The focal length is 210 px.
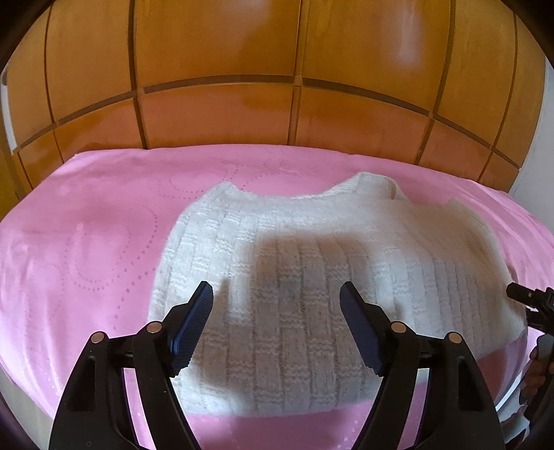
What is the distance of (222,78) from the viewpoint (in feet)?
1.149

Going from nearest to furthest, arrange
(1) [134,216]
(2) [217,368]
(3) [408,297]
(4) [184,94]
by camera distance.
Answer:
1. (2) [217,368]
2. (3) [408,297]
3. (1) [134,216]
4. (4) [184,94]

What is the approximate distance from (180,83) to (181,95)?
0.096 ft

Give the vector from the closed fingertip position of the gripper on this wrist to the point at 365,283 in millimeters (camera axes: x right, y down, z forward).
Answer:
(63, 2, 9)

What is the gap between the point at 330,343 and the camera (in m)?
0.114

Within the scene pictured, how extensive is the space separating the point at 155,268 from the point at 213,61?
1.344ft

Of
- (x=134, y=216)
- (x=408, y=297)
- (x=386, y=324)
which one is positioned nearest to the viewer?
(x=386, y=324)

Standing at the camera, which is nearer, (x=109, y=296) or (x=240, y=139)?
(x=109, y=296)

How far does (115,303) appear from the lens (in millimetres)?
151

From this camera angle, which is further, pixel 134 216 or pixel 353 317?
pixel 134 216

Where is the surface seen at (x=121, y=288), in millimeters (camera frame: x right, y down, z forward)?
(-154, 56, 164)

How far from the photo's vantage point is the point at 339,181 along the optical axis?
13.73 inches

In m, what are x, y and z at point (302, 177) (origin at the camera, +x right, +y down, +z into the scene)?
(0.041, -0.091, 0.345)

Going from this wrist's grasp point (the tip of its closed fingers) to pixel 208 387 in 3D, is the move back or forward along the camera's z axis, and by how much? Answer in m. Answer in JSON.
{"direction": "back", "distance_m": 0.035}

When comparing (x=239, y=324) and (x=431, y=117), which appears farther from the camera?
(x=431, y=117)

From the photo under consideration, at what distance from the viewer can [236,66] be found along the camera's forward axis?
33.5 cm

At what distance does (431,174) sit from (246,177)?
1.602ft

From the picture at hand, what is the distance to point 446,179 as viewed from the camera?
0.457 meters

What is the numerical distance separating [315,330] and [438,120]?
611 mm

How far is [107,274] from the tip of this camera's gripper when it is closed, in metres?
0.187

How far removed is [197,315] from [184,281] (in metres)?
0.061

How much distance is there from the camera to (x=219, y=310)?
0.126m

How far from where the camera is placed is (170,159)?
0.376m

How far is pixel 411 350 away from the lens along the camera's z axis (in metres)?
0.058

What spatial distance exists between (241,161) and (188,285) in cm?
29.0

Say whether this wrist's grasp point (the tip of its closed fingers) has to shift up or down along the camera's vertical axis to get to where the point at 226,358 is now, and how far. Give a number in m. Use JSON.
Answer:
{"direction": "down", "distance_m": 0.040}

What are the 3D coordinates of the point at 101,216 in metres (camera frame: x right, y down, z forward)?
(-0.262, -0.023, 0.236)
